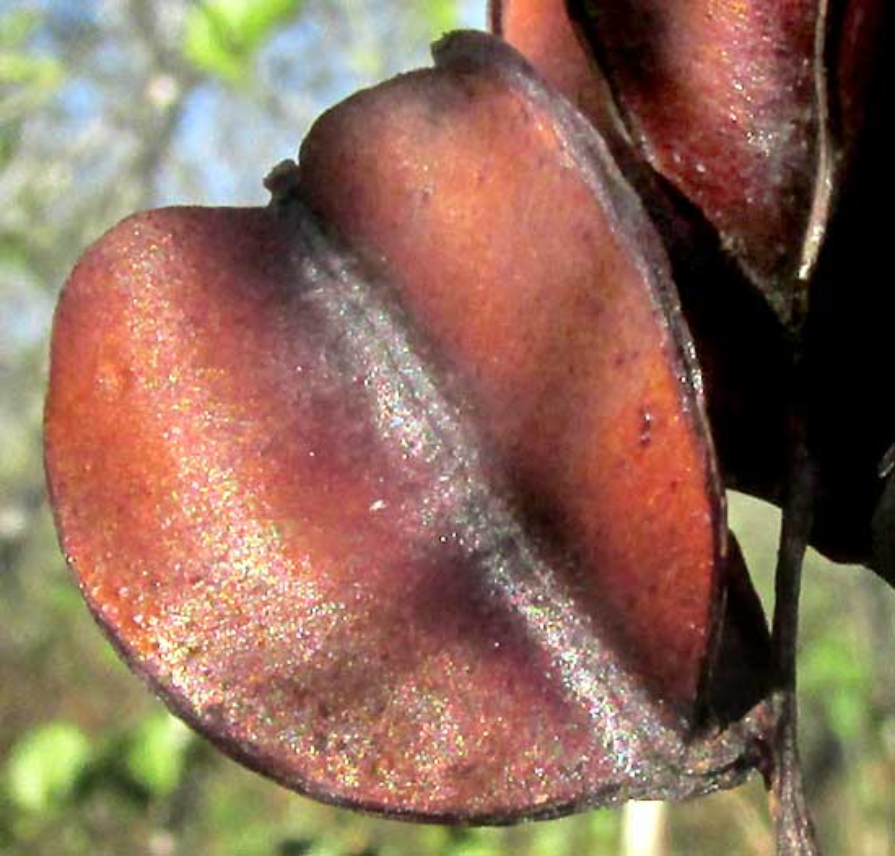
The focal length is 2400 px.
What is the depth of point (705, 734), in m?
0.067
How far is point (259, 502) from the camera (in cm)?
7.2
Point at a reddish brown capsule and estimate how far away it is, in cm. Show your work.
Position in the image: (412, 464)
Edge pixels: (269, 210), (601, 803)
Apparent size = √((601 - 269)² + (803 - 210)²) = 680 px
Actual size ≈ 2.0 cm
Depth = focal length × actual size / apparent size = 2400 × 2.0 / 680 = 7.1 cm
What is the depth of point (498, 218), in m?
0.069
